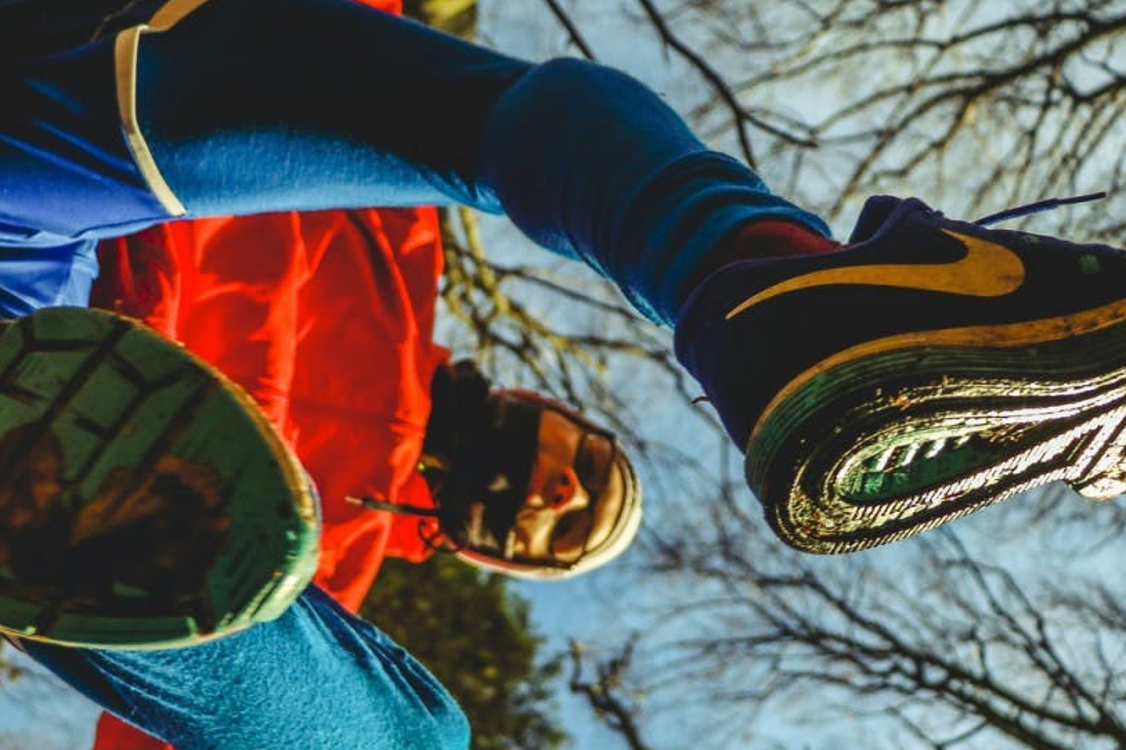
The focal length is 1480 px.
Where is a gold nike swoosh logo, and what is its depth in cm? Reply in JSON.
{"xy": [926, 277], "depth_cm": 57.4}
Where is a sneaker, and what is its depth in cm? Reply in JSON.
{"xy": [8, 439], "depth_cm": 64.1}
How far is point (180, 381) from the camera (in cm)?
63.5
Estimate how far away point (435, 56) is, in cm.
71.1
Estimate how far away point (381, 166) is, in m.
0.714
